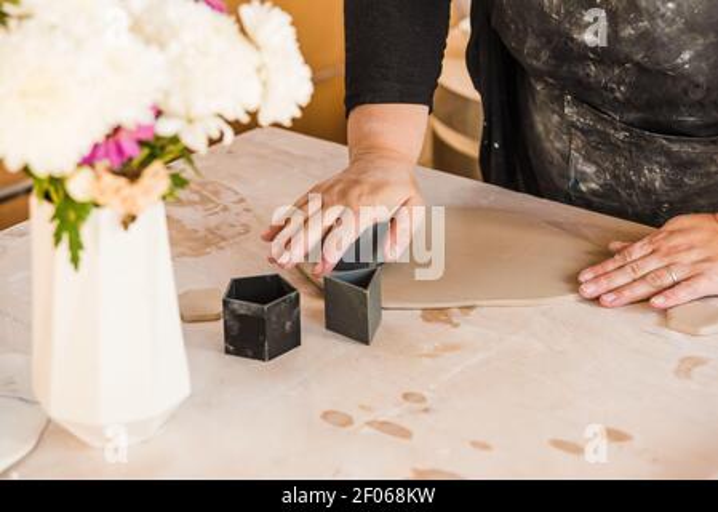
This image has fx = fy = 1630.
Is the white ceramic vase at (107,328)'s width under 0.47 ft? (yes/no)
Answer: Yes.
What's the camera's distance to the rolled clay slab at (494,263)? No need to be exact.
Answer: 5 ft.
